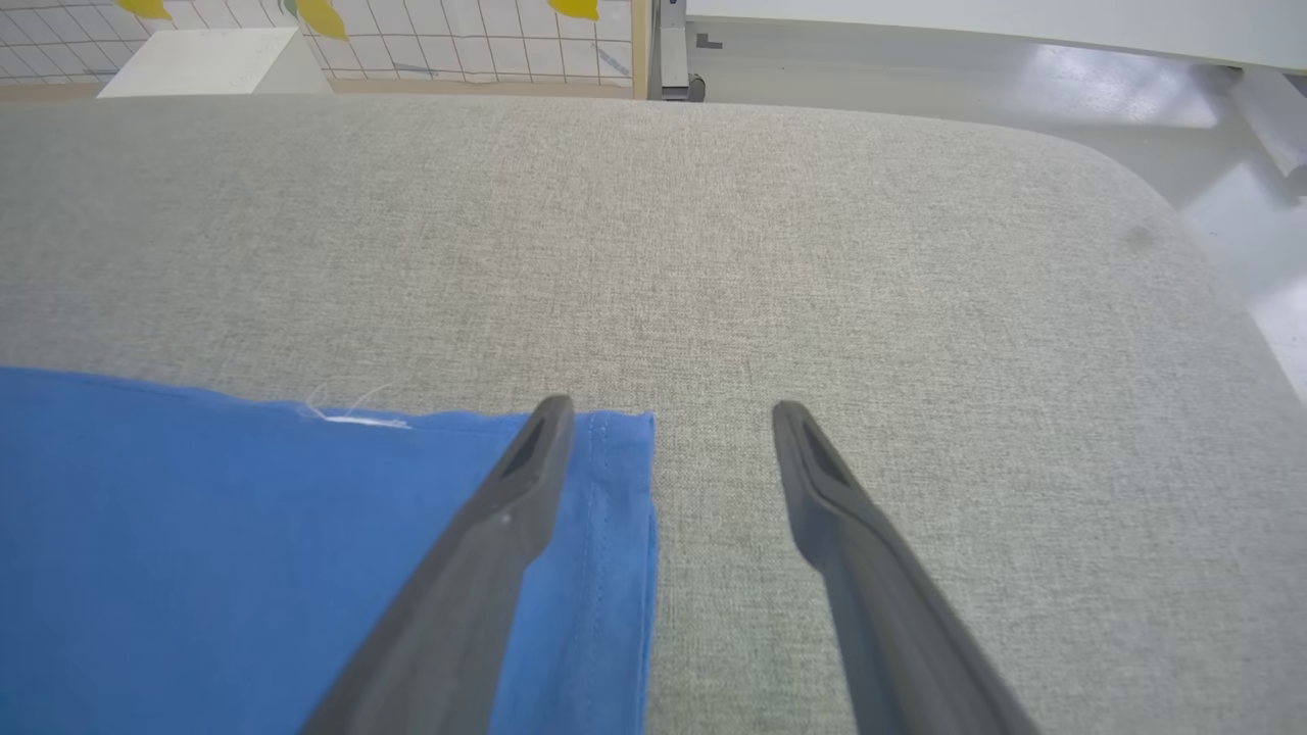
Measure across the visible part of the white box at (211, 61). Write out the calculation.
Real size ≈ 24.9 cm
Opposite edges: (125, 64), (316, 59)
Apparent size = √((316 − 125)² + (64 − 59)²) = 191 px
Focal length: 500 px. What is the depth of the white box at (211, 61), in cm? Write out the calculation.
Distance = focal length × real size / apparent size = 500 × 24.9 / 191 = 65.2 cm
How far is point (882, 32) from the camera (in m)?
0.837
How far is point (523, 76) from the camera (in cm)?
72.6
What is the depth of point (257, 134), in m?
0.238
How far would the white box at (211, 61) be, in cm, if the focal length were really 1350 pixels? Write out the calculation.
Distance = focal length × real size / apparent size = 1350 × 24.9 / 191 = 176.0 cm
